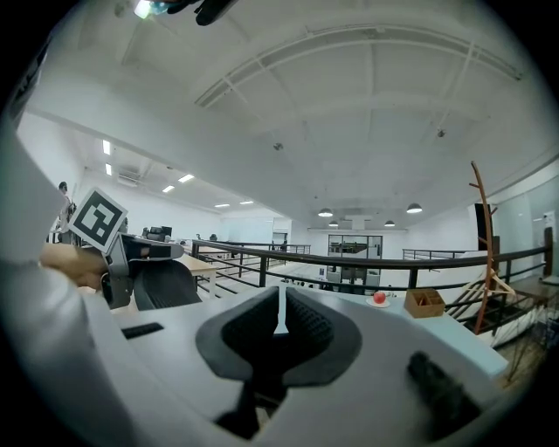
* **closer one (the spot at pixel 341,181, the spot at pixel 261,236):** the spot at pixel 341,181
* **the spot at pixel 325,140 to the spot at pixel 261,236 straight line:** 479 centimetres
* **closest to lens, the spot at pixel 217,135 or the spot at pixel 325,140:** the spot at pixel 217,135
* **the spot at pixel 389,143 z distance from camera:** 263 centimetres
